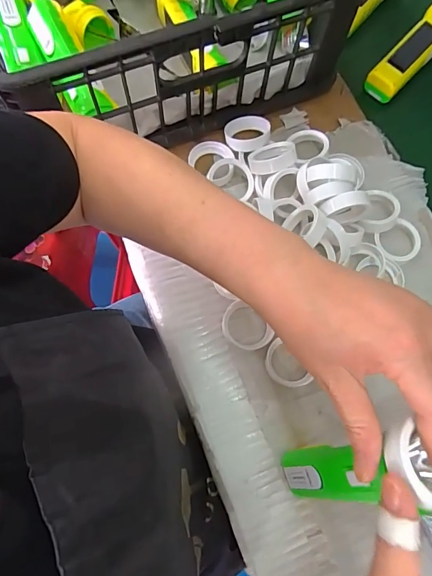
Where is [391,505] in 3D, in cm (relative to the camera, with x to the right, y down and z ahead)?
(9.2, 11.4, 19.1)

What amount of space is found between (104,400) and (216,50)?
0.399 metres

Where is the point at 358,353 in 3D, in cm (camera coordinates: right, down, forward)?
(7.5, 3.5, 19.5)

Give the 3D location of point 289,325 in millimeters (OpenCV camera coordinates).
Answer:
(41, 21, 211)

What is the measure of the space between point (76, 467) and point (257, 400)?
21.8cm

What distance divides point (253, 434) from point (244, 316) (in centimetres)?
11.9

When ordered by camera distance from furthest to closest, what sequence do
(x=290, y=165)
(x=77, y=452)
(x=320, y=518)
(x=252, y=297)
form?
(x=290, y=165) > (x=320, y=518) > (x=252, y=297) > (x=77, y=452)

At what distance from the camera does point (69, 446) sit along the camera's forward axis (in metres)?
0.185

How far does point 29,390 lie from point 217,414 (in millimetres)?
219

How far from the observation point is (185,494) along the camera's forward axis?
314 mm

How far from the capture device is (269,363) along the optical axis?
383mm

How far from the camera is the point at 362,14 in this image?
50.4cm

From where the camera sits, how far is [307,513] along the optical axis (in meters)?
0.337

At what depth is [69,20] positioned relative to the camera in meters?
0.449

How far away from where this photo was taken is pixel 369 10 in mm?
507

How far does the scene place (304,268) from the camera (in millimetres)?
223

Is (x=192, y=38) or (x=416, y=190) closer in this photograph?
(x=192, y=38)

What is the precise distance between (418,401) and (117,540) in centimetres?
16.7

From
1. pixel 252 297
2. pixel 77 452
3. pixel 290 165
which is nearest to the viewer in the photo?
pixel 77 452

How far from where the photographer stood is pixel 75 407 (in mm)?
196

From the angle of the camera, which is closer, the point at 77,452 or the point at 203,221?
the point at 77,452

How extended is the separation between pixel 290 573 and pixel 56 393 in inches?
10.98

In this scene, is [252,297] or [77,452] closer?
[77,452]
